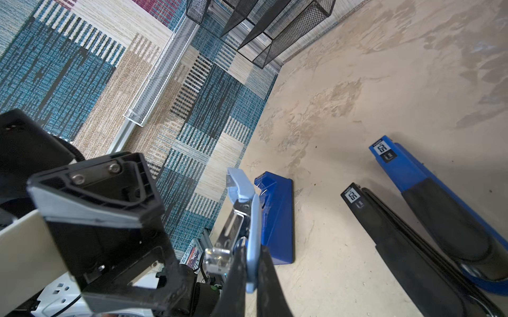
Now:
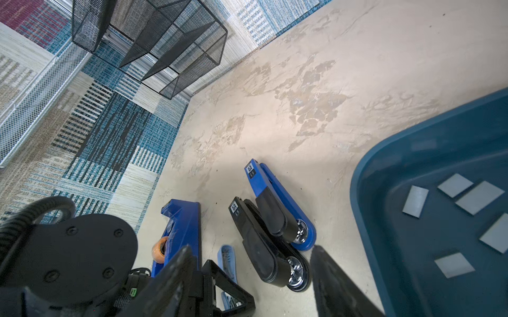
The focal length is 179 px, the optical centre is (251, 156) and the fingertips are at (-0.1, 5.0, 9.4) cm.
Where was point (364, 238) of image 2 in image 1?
out of view
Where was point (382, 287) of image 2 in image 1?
out of view
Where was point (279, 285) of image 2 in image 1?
out of view
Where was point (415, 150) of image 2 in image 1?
out of view
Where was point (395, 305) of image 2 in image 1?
out of view
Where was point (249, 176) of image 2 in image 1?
[381, 159]
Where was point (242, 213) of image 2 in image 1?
[369, 207]
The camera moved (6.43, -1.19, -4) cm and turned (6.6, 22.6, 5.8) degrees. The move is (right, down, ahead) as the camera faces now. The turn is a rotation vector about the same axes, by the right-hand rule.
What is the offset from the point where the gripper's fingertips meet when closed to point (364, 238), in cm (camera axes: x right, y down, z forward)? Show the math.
Same point in image 1: out of view, so can't triangulate
Depth: about 13.4 cm
Right of the camera: about 8.5 cm
Down from the camera: about 5.8 cm
From the fingertips = (right, down, depth) - fingertips = (8.5, 5.8, 13.4) - (-0.1, 5.0, 9.4) = (8.6, 0.8, 4.0) cm
Would the fingertips close on that exact spot? no
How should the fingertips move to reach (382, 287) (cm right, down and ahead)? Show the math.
Same point in image 1: out of view, so can't triangulate
Depth: about 11.7 cm
Right of the camera: about 8.6 cm
Down from the camera: about 8.1 cm
From the fingertips = (right, down, depth) - fingertips = (8.6, 8.1, 11.7) - (-0.1, 5.0, 9.4) = (8.7, 3.1, 2.3) cm
Would the fingertips close on that exact spot? no
